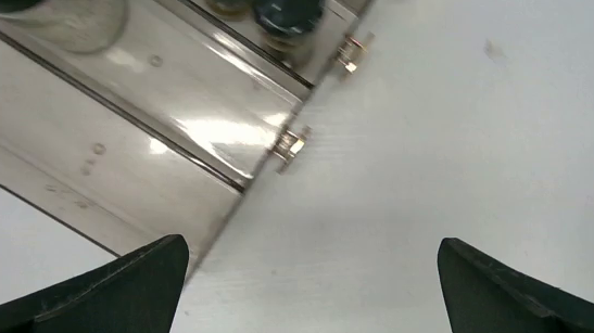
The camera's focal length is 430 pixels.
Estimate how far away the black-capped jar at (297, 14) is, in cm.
21.8
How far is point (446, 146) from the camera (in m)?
0.344
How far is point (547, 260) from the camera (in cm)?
36.0
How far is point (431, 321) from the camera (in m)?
0.353
